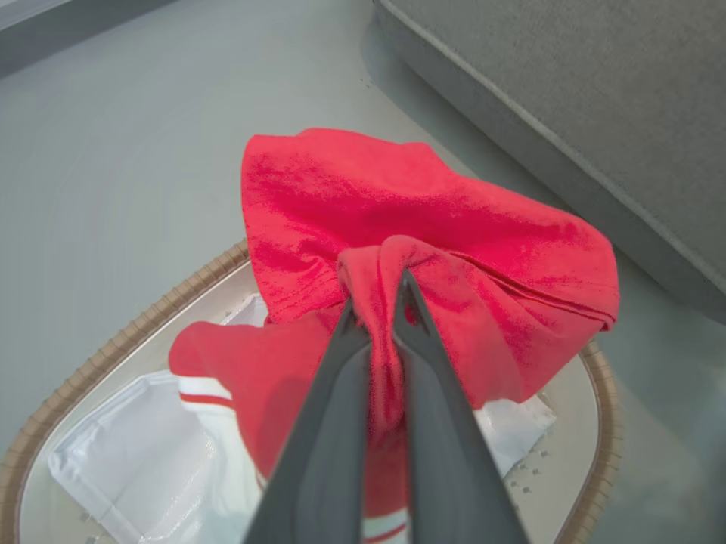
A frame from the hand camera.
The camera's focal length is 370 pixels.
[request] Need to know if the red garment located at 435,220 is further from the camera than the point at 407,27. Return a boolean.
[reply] False
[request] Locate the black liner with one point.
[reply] I can't find the black liner in this picture.
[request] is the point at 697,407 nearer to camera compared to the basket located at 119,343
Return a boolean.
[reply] False
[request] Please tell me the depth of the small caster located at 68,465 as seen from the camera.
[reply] I can't spot any small caster.
